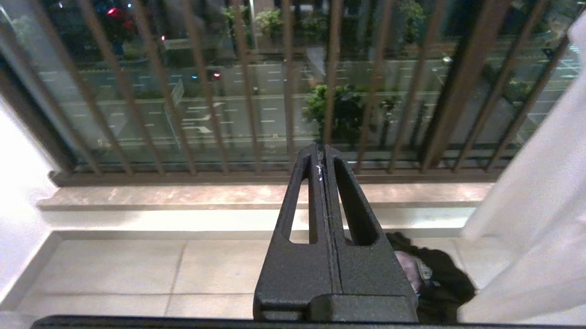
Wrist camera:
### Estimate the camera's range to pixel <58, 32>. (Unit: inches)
31.2 inches

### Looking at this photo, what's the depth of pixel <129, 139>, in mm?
1060 millimetres

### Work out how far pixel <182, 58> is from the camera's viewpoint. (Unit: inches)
33.1 inches

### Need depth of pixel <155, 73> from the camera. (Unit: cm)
86.1 centimetres

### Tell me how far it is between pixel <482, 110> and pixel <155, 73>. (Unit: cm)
101.0 centimetres

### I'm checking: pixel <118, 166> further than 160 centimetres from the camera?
no

